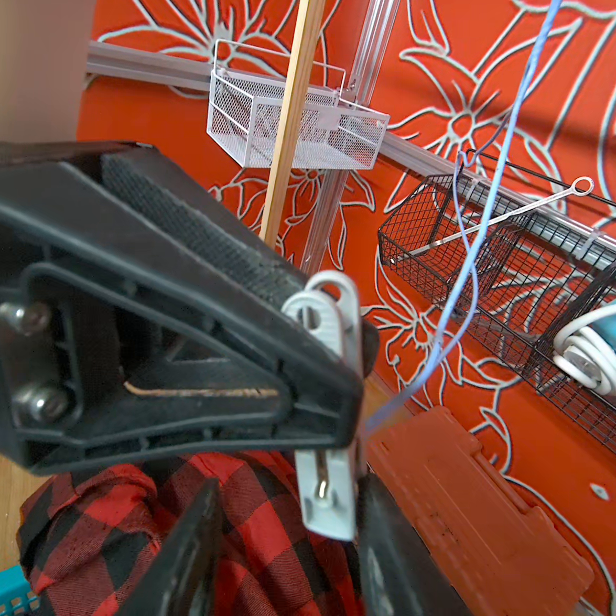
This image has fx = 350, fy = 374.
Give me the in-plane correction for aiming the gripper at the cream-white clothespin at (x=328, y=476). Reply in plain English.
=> Lining up the fingers on the cream-white clothespin at (x=328, y=476) means moving them 0.8 centimeters to the right and 1.8 centimeters up.
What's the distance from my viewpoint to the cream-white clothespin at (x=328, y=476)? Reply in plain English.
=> The depth of the cream-white clothespin at (x=328, y=476) is 7.9 centimeters.
